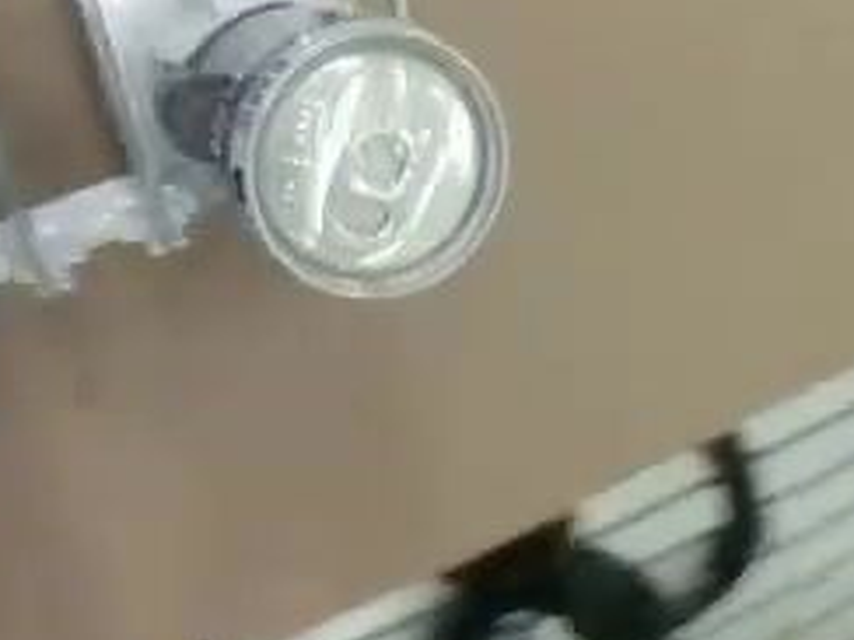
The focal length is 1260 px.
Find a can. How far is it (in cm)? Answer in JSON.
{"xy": [358, 138], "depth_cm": 24.1}
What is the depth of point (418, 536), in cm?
43.8
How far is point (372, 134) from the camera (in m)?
0.242
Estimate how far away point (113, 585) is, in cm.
39.6
